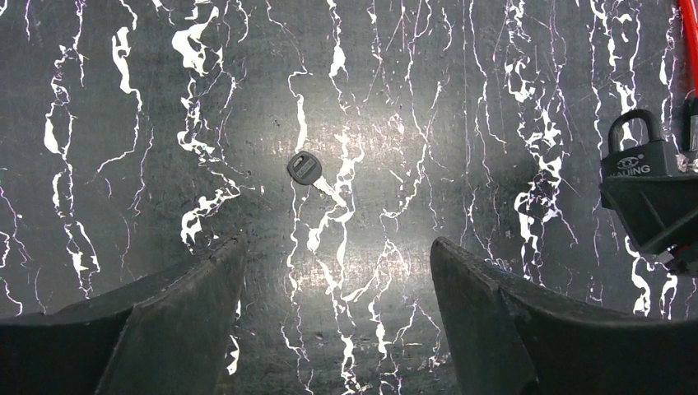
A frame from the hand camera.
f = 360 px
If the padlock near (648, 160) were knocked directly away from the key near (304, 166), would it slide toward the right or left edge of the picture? Right.
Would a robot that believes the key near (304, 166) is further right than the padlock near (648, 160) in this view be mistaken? Yes.
